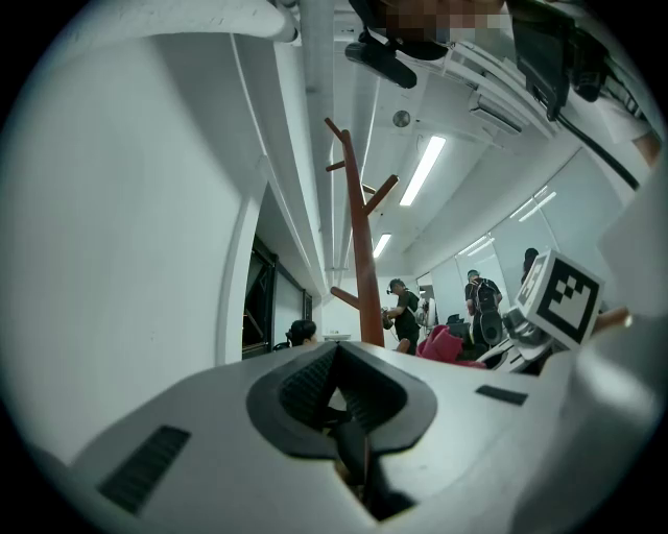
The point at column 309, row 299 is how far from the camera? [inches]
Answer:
Roughly 129.9 in.
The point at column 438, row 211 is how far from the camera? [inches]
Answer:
Roughly 117.5 in.
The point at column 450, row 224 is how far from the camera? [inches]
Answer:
Roughly 113.4 in.
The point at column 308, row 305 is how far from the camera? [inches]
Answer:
Roughly 124.8 in.
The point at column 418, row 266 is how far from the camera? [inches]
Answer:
Roughly 172.7 in.
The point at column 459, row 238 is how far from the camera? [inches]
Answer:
Roughly 108.0 in.
